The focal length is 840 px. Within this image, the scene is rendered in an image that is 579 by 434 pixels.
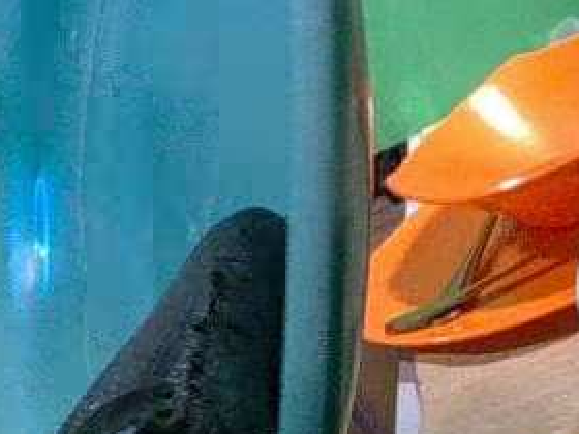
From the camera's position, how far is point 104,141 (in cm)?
21.4

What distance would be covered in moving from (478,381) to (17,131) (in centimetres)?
21.5

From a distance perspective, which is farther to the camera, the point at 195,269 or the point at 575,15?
the point at 575,15

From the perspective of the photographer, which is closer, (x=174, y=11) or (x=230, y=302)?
(x=230, y=302)

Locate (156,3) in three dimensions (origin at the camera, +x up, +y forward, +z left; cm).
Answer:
(4.4, 17.8, 2.7)

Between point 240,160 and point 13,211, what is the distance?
11.8 centimetres

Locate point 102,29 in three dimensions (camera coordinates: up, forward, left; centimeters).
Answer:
(4.5, 20.9, 4.4)

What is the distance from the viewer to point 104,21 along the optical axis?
8.16 inches

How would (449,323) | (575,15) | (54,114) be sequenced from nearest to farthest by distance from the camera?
(54,114), (449,323), (575,15)

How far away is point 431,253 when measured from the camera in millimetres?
483

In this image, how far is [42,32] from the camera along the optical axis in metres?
0.23

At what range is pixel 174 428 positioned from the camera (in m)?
0.06

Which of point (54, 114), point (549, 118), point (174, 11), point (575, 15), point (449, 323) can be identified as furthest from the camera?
point (575, 15)

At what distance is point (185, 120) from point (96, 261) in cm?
5.9

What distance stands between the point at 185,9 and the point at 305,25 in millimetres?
109

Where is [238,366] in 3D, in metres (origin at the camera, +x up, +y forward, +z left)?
(-0.012, 0.068, 0.004)

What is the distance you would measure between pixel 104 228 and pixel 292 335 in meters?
0.15

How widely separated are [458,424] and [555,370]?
0.150 feet

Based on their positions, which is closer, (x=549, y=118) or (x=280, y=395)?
(x=280, y=395)

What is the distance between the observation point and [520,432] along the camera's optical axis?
1.019 ft

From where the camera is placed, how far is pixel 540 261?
40.5 cm

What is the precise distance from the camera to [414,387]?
391 mm

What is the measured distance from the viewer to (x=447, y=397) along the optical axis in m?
0.36
